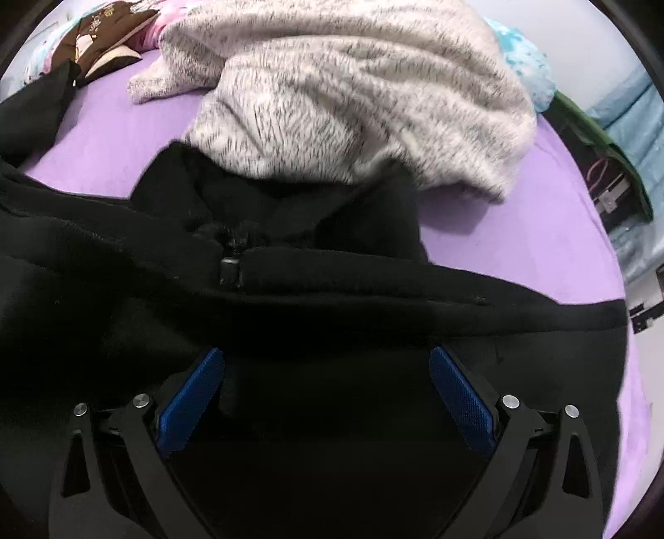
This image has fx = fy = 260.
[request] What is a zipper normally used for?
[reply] Fastening clothing or bags
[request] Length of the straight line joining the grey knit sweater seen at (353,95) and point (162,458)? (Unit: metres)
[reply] 0.172 m
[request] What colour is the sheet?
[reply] The sheet is light purple.
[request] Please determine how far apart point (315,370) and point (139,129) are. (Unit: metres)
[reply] 0.293 m
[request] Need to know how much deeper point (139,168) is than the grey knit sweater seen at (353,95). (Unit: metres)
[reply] 0.056 m
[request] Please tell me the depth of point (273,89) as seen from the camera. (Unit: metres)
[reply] 0.116 m
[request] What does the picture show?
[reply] Two gripper fingers with blue pads are over a black zip-up garment on a purple sheet, with a speckled grey knit piece lying behind it.
